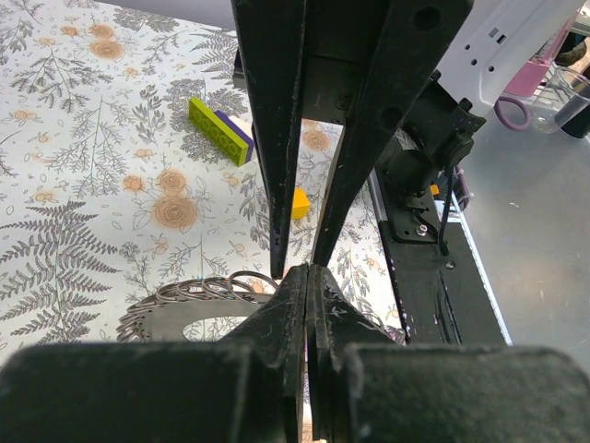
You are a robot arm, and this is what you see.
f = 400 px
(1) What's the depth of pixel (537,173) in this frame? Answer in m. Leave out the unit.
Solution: 0.635
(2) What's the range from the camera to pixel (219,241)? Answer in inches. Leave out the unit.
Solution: 16.3
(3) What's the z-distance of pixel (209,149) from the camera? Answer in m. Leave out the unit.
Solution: 0.486
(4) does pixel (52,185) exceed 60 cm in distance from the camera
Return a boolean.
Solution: False
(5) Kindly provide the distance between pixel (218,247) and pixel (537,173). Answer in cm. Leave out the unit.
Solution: 54.4
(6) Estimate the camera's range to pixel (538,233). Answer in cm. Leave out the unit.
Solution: 54.7
